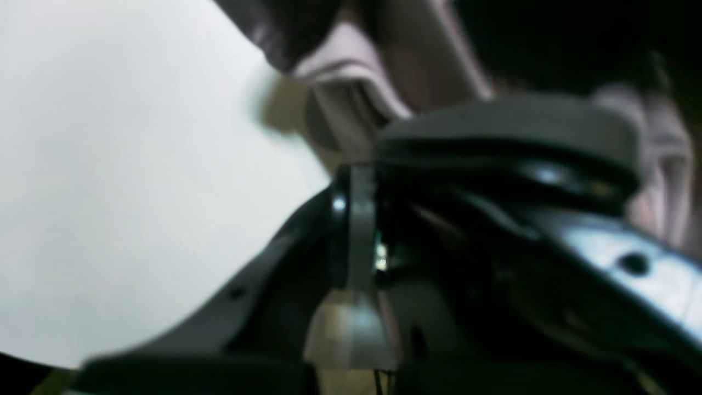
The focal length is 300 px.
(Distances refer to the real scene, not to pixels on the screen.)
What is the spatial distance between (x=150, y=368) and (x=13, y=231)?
137 mm

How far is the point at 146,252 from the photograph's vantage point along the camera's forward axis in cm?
12.5

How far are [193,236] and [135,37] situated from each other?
78 millimetres

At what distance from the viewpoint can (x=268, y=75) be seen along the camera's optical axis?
0.116 meters

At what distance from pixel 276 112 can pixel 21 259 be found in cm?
12.2

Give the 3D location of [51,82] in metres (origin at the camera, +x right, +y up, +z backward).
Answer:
(-0.111, 0.043, -0.106)

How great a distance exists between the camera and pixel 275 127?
120 mm

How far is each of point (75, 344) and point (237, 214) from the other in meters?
0.093

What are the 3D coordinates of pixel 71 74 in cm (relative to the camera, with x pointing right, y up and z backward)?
(-10.4, 4.6, -10.6)

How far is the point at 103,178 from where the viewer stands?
11.7 cm

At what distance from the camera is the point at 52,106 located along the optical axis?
10.7 cm

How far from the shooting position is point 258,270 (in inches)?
2.76

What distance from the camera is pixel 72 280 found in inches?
4.88

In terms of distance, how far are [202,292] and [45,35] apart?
0.363 feet

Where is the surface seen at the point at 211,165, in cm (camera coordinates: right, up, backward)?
(-5.9, 1.4, -12.1)

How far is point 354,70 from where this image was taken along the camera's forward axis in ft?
0.336

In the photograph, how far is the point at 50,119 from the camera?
0.356ft

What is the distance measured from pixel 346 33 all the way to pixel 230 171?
2.75 inches
